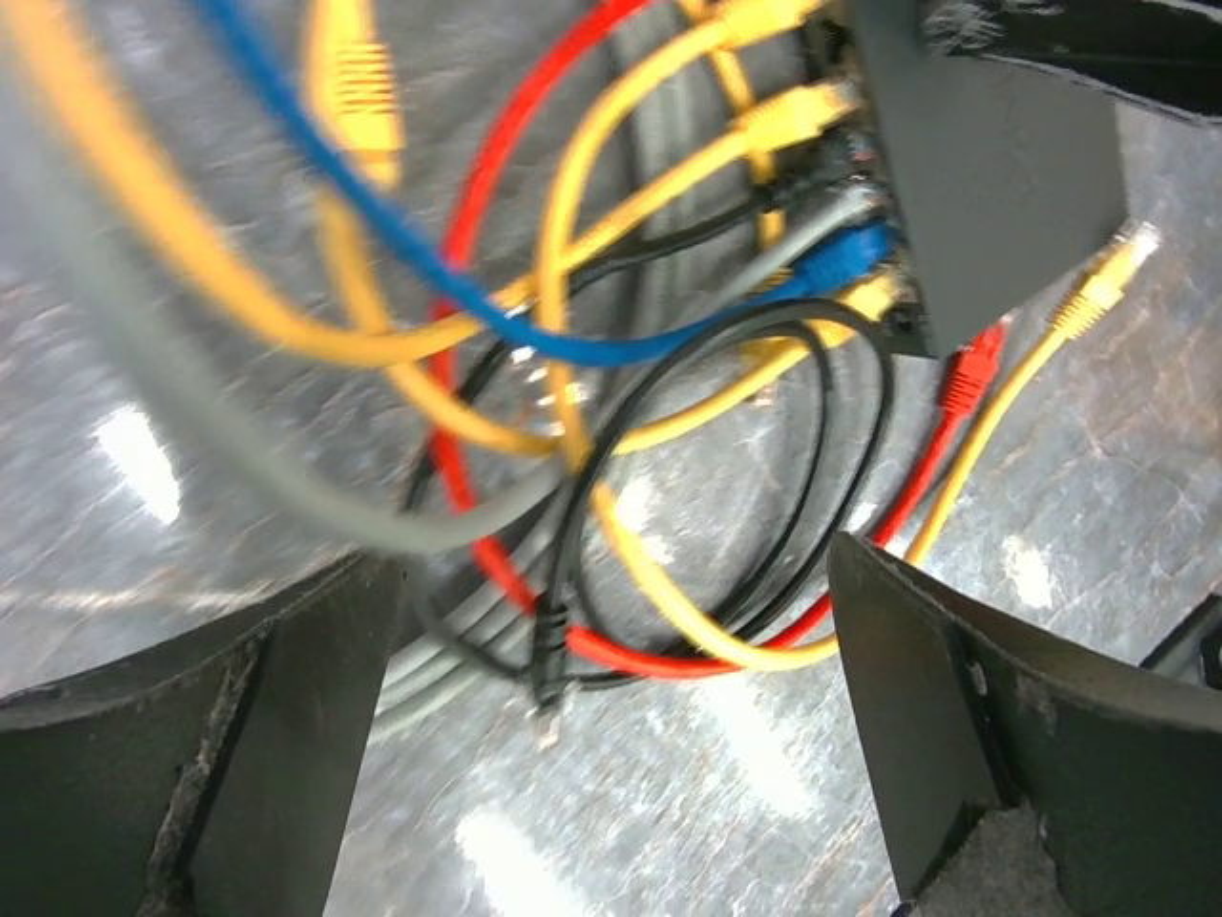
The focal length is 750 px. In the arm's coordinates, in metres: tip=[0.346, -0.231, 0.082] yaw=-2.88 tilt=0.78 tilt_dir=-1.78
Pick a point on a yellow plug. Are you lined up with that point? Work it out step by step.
Yellow plug: at (1138, 239)
Spot straight below the gripper: (555, 511)
Offset right in the picture ~ 0.216 m
Offset up in the picture ~ 0.071 m
Picture right, in the arm's axes = (cos(yaw), sin(yaw)) = (cos(-2.88), sin(-2.88)) = (-0.966, -0.259)
Picture up, in the arm's axes = (-sin(yaw), cos(yaw)) = (0.259, -0.966)
Move = offset right * picture right + offset up * picture up = 0.216 * (-0.966, -0.259) + 0.071 * (0.259, -0.966) = (-0.190, -0.125) m
Goal = tip + move = (0.346, -0.231) + (-0.190, -0.125) = (0.156, -0.356) m
Length of the move = sqrt((-0.190)**2 + (-0.125)**2) = 0.227 m
Lined up (within 0.02 m)? 0.227 >= 0.02, so no
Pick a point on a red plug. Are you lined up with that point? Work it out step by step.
Red plug: at (969, 377)
Spot straight below the gripper: (555, 511)
Offset right in the picture ~ 0.171 m
Offset up in the picture ~ 0.023 m
Picture right, in the arm's axes = (cos(yaw), sin(yaw)) = (cos(-2.88), sin(-2.88)) = (-0.966, -0.259)
Picture up, in the arm's axes = (-sin(yaw), cos(yaw)) = (0.259, -0.966)
Move = offset right * picture right + offset up * picture up = 0.171 * (-0.966, -0.259) + 0.023 * (0.259, -0.966) = (-0.159, -0.067) m
Goal = tip + move = (0.346, -0.231) + (-0.159, -0.067) = (0.187, -0.298) m
Length of the move = sqrt((-0.159)**2 + (-0.067)**2) = 0.173 m
Lined up (within 0.02 m)? 0.173 >= 0.02, so no
